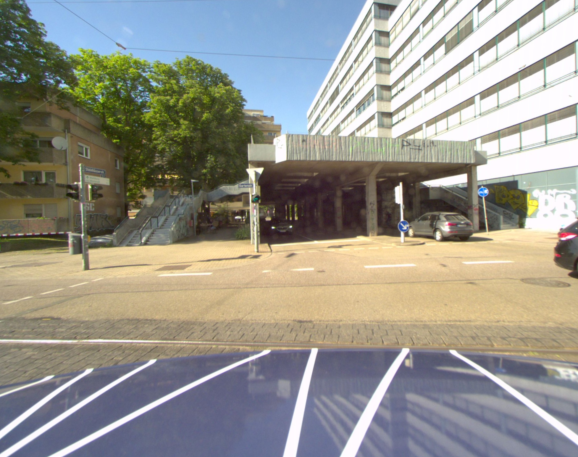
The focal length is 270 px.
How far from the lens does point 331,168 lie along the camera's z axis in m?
17.3

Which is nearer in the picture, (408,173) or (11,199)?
(408,173)

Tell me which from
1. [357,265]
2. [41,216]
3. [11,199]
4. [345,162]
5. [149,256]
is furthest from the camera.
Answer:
[41,216]

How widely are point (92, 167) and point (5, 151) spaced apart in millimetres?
9606

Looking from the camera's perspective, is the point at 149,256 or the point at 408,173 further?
the point at 408,173

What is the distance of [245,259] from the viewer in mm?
11537

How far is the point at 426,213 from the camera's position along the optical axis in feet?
95.5

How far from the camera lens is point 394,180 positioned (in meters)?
26.5

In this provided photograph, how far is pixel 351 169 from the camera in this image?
1755cm

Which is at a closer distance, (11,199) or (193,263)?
(193,263)

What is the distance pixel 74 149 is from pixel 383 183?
95.2ft

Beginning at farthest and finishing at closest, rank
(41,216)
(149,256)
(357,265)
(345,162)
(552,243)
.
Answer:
(41,216) > (345,162) > (149,256) > (357,265) > (552,243)

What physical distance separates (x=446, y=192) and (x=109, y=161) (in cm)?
3457

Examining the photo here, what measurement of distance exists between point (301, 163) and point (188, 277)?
9.67m

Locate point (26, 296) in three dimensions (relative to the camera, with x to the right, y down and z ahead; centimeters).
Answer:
(-629, 163, 737)

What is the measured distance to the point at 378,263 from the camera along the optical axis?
8.68 metres

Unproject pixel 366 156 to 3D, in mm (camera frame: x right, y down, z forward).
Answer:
(4634, -4225, 15095)

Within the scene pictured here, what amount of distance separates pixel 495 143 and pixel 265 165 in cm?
1865

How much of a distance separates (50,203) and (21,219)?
240cm

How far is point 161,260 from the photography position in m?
12.1

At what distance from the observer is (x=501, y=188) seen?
19.6m

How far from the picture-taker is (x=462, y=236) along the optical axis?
39.7ft

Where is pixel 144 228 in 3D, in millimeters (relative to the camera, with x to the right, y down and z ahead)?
(-10425, -99, 21130)
